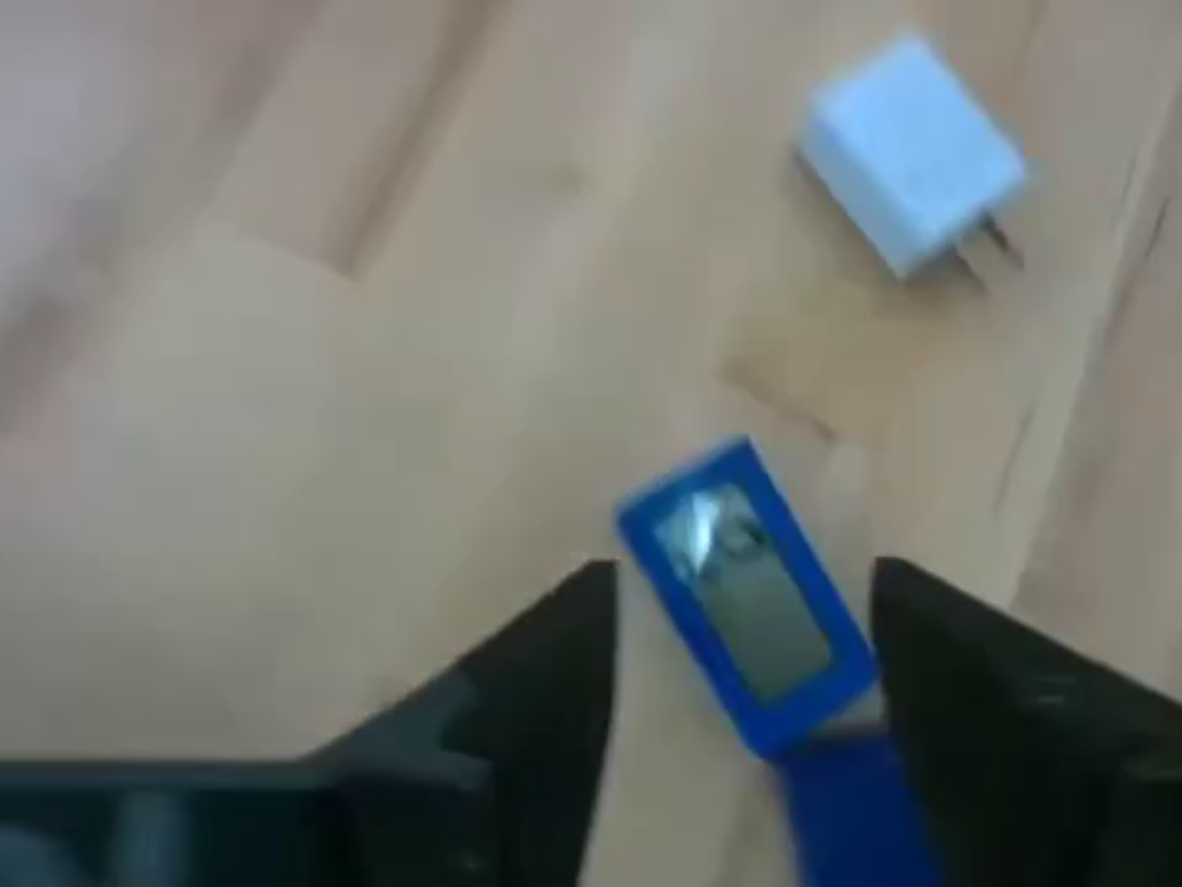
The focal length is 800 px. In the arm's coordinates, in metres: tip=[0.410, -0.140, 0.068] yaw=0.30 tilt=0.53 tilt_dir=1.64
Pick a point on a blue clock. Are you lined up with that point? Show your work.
Blue clock: pixel (710, 528)
Going straight down, the gripper lands at: (684, 588)
Offset right in the picture ≈ 0.006 m
Offset up in the picture ≈ 0.014 m
Picture right, in the arm's axes = (cos(yaw), sin(yaw)) = (cos(0.30), sin(0.30)) = (0.955, 0.296)
Picture up, in the arm's axes = (-sin(yaw), cos(yaw)) = (-0.296, 0.955)
Move = offset right · picture right + offset up · picture up = 0.006 · (0.955, 0.296) + 0.014 · (-0.296, 0.955) = (0.002, 0.015) m
Goal = tip + move = (0.410, -0.140) + (0.002, 0.015) = (0.412, -0.125) m
Length of the move = √(0.002² + 0.015²) = 0.015 m
Lined up (within 0.02 m)? 0.015 < 0.02, so yes
